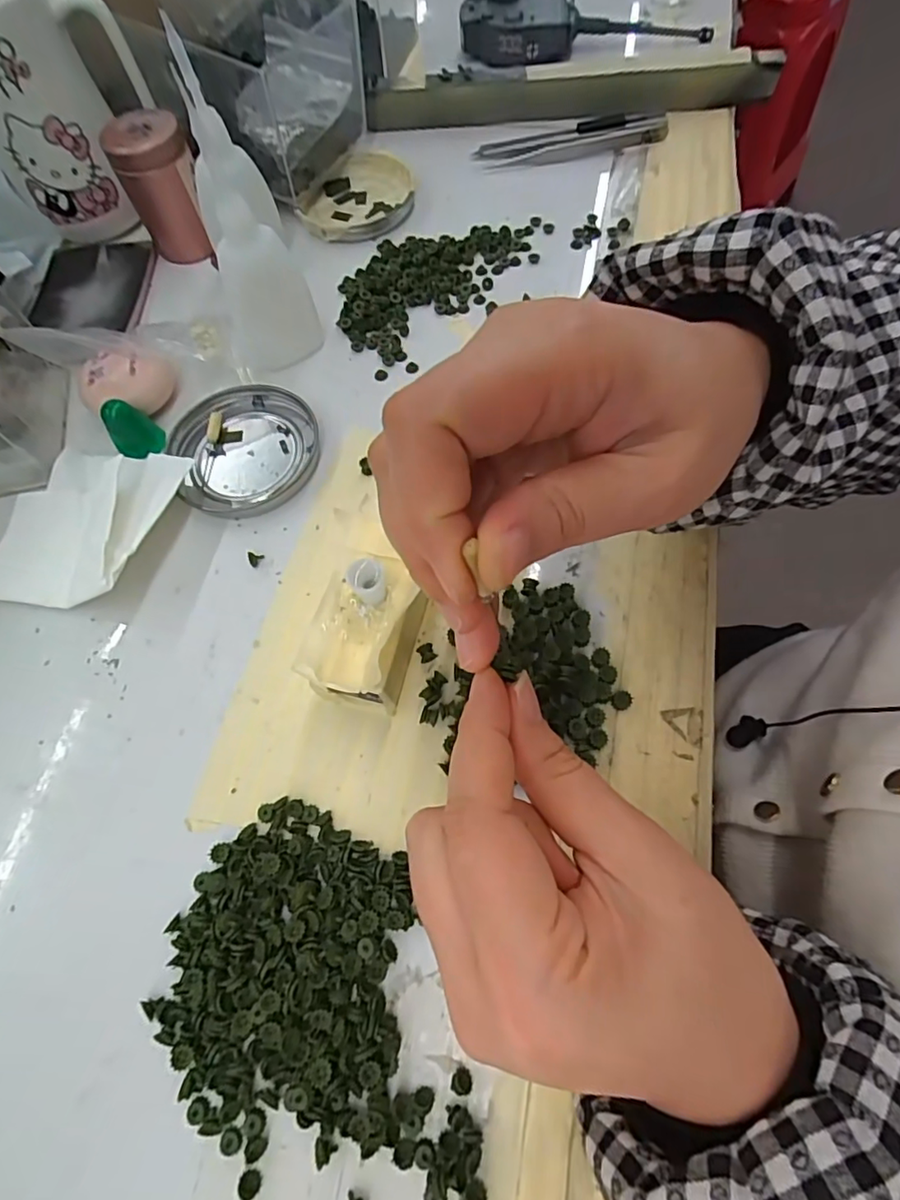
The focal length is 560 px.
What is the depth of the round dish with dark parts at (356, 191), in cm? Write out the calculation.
Edge pixels: (297, 210), (412, 209)
Actual span ≈ 7.7 cm
Span in pixels = √((412 - 297)² + (210 - 209)²) = 115 px
Depth = focal length · actual span / span in pixels = 560 · 7.7 / 115 = 37.5 cm
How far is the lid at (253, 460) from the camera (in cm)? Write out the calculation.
Edge pixels: (166, 451), (320, 451)
Actual span ≈ 8.1 cm
Span in pixels = 320 - 166 = 154 px
Depth = focal length · actual span / span in pixels = 560 · 8.1 / 154 = 29.5 cm
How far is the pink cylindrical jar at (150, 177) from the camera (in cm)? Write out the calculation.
Edge pixels: (128, 112), (203, 261)
Actual span ≈ 10.1 cm
Span in pixels = √((203 - 128)² + (261 - 112)²) = 167 px
Depth = focal length · actual span / span in pixels = 560 · 10.1 / 167 = 33.9 cm
